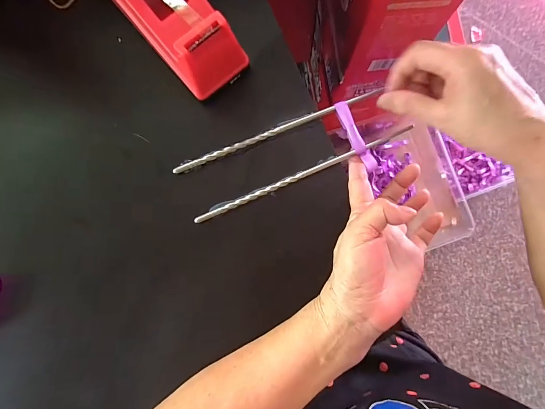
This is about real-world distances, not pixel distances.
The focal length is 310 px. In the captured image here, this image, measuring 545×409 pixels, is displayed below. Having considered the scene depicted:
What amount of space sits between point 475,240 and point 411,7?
0.950 meters

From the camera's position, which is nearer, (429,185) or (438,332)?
(429,185)

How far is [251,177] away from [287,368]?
0.539 feet

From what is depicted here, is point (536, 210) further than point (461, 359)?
No

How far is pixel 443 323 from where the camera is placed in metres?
0.999

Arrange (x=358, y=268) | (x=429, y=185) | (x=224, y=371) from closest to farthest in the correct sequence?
(x=358, y=268) < (x=224, y=371) < (x=429, y=185)

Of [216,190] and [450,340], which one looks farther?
[450,340]

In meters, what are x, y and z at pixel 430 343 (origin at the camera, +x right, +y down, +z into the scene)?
(0.533, 0.470, 1.003)

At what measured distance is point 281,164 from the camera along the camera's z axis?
30.1 cm

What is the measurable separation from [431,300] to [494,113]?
0.978m

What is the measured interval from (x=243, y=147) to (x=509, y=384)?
4.186 ft

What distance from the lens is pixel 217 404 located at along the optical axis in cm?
22.9

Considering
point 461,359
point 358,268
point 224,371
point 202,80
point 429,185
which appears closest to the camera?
point 358,268

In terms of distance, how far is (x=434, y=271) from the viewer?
1.020 metres

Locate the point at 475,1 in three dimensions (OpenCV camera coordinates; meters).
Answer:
(0.802, -0.800, 1.152)

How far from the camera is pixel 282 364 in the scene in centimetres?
22.9

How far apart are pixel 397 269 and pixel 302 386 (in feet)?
0.379

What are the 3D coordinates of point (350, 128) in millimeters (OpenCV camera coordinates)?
(75, -72, 289)

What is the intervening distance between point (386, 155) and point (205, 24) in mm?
623

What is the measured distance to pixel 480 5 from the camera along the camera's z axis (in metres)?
1.152

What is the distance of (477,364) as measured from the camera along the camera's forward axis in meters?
0.995

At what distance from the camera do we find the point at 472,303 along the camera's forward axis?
39.74 inches

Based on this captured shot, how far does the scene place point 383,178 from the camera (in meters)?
0.762
